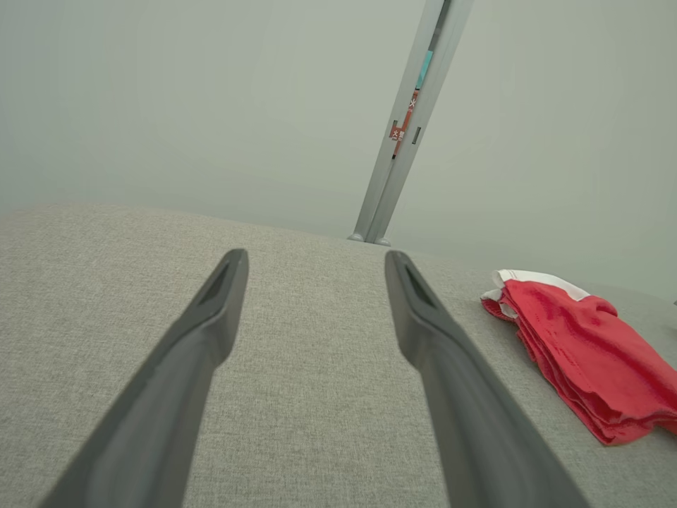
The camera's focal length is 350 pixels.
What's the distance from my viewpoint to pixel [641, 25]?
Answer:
66.2cm
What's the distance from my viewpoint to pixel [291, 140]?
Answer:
68.3cm
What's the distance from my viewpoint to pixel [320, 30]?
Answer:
59.4cm
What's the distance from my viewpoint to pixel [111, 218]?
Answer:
37.2cm
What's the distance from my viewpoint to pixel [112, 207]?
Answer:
40.4cm
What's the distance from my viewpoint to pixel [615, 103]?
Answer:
73.3cm
